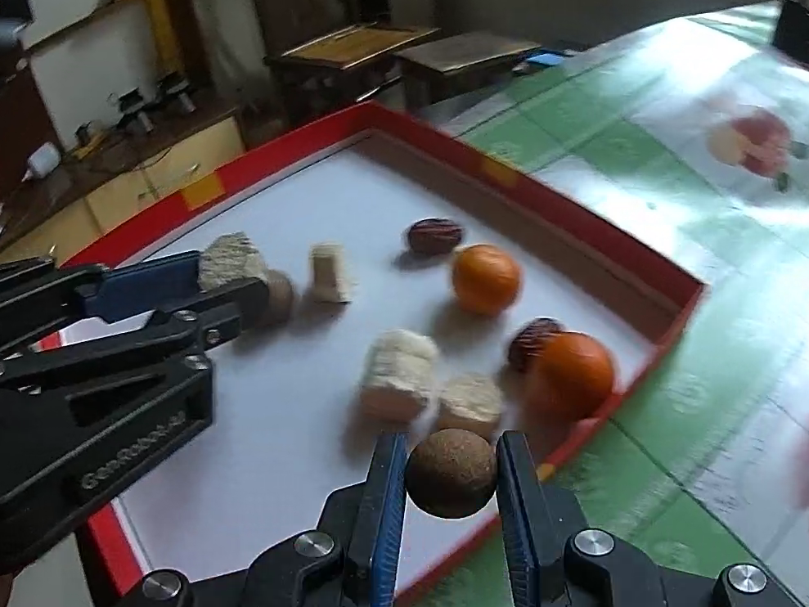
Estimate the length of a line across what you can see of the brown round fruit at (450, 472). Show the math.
Actual size ≈ 2.1 cm
Edge pixels: (450, 429), (450, 518)
Size in pixels = 518 − 429 = 89 px
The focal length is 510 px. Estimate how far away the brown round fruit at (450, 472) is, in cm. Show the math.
Depth = focal length × actual size / size in pixels = 510 × 2.1 / 89 = 12.0 cm
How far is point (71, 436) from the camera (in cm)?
8.1
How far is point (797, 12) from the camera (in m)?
0.353
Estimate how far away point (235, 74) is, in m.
1.723
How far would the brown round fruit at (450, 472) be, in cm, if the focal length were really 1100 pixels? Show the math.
Depth = focal length × actual size / size in pixels = 1100 × 2.1 / 89 = 26.0 cm
